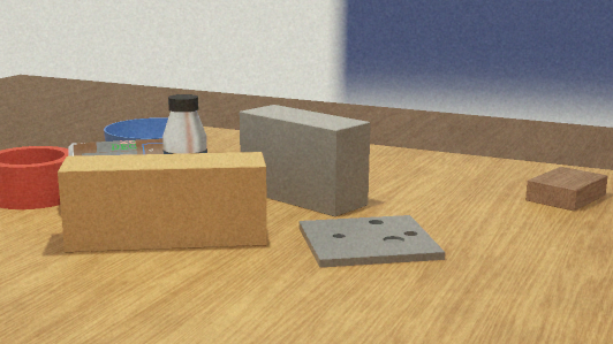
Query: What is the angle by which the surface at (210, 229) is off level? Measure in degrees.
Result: ~90 deg
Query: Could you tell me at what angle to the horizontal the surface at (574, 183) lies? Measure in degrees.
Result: ~1 deg
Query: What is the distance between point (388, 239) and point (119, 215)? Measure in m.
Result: ~0.261 meters
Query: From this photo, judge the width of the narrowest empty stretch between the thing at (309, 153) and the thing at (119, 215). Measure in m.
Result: ~0.076 meters
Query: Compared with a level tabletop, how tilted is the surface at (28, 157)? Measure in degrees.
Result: ~90 deg
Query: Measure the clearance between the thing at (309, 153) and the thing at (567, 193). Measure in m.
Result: ~0.185 meters
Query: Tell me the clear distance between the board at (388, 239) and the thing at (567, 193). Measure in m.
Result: ~0.164 meters
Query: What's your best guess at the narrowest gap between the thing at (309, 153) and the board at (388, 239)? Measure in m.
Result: ~0.030 meters
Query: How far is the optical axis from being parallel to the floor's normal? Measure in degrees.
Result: ~75 deg
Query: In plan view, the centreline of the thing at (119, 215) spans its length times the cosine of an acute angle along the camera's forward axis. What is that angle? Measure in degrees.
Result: ~83 deg
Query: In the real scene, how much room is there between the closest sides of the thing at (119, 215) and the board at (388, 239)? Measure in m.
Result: ~0.037 meters
